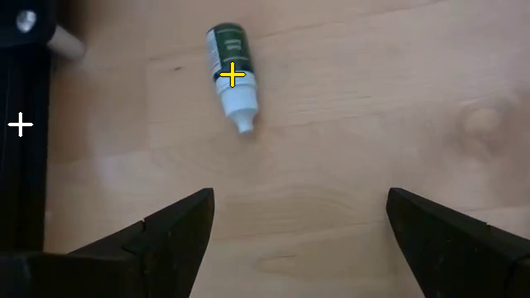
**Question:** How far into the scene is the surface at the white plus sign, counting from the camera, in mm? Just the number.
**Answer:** 130

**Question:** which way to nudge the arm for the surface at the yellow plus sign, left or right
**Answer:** left

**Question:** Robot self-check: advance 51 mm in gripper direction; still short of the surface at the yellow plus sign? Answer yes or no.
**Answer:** No

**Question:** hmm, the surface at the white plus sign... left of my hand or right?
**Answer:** left

